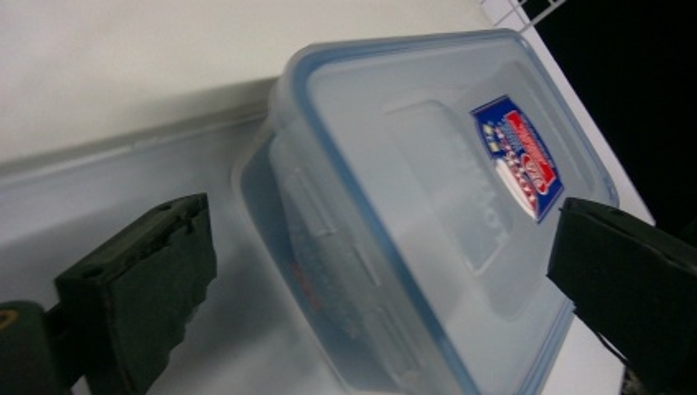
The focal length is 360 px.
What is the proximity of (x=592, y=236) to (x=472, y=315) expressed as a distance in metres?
0.039

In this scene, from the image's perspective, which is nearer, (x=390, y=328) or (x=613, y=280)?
(x=613, y=280)

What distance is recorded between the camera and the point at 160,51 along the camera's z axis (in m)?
0.136

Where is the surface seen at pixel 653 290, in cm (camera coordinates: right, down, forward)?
(5.7, 1.7, 6.6)

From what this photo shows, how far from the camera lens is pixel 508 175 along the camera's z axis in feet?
0.458

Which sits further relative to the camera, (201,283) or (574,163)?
(574,163)

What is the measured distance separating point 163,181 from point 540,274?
0.142 meters

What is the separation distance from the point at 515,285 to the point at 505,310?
12mm

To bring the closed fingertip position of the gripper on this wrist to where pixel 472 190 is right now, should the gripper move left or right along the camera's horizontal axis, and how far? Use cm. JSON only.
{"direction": "right", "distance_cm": 3.3}

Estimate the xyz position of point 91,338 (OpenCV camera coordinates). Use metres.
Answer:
(-0.042, 0.023, 0.057)

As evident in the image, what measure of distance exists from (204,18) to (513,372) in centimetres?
17.7

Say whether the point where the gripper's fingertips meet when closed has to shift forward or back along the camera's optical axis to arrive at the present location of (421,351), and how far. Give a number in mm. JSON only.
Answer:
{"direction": "back", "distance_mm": 20}

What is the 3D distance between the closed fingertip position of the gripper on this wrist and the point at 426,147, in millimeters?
29

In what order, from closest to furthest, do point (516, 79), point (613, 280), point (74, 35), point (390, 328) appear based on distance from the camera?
1. point (613, 280)
2. point (390, 328)
3. point (74, 35)
4. point (516, 79)

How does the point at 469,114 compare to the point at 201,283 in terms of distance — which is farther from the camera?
the point at 469,114

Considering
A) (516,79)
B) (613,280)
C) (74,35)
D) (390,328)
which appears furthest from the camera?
(516,79)

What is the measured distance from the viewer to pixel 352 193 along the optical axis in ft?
0.302

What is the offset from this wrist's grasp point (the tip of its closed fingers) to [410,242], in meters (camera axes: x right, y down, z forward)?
(0.007, 0.005, -0.016)

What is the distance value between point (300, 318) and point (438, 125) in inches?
3.57

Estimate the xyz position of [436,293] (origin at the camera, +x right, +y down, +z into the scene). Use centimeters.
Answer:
(2.4, 2.6, 9.7)

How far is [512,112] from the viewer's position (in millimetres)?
163

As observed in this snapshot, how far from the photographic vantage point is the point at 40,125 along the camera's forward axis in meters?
0.105

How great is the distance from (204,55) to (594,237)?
5.89 inches

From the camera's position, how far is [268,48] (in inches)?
6.65

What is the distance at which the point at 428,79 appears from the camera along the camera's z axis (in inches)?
5.22

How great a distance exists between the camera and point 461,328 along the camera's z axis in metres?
0.098

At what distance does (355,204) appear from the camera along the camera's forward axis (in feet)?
0.300
